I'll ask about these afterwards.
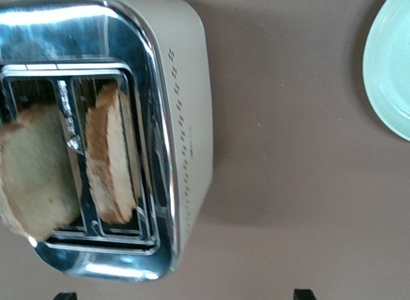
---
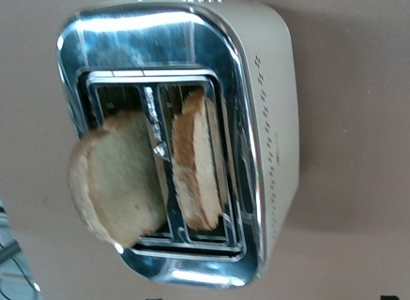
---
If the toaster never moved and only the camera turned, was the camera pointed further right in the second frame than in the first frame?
no
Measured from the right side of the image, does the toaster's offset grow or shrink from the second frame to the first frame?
grow
